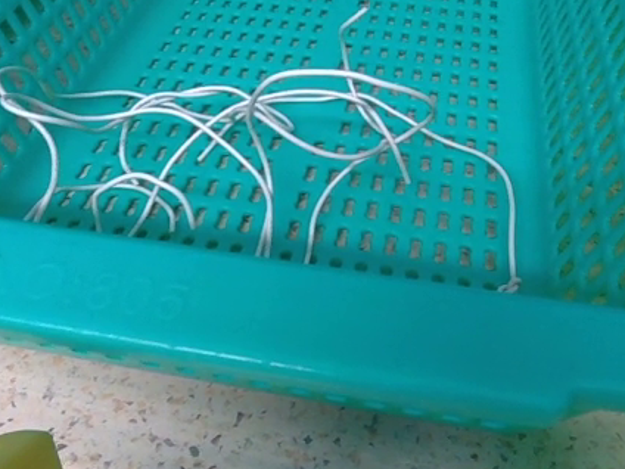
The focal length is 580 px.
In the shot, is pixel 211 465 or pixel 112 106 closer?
pixel 211 465

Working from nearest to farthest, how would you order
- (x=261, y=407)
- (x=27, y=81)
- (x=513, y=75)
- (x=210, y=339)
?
(x=210, y=339) → (x=261, y=407) → (x=27, y=81) → (x=513, y=75)

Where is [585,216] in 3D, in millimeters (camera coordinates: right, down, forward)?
(87, -6, 180)

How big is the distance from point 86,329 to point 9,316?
0.034ft

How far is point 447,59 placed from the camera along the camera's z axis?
28.4cm

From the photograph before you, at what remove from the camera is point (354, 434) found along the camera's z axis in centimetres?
17.1

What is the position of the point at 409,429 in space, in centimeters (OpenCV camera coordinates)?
(2.9, 5.9, 17.2)

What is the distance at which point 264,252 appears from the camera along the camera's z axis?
0.674 ft

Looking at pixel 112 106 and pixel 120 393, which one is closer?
pixel 120 393

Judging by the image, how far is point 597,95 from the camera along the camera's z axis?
196mm

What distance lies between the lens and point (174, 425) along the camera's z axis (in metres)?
0.172

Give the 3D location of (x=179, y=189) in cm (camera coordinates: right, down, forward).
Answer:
(-5.1, -1.7, 22.4)

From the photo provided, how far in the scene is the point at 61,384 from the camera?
0.593ft

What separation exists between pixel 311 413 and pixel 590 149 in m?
0.125

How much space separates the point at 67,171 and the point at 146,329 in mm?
181

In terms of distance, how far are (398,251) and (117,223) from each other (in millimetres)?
104

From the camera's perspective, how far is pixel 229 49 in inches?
11.38

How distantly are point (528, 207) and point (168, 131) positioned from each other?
0.492ft

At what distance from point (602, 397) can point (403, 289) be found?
1.06 inches

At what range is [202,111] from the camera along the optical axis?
25.6 cm

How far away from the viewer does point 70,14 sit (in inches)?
10.01

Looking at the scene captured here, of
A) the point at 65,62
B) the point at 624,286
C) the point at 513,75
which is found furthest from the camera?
the point at 513,75

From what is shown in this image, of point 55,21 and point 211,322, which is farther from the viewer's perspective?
point 55,21
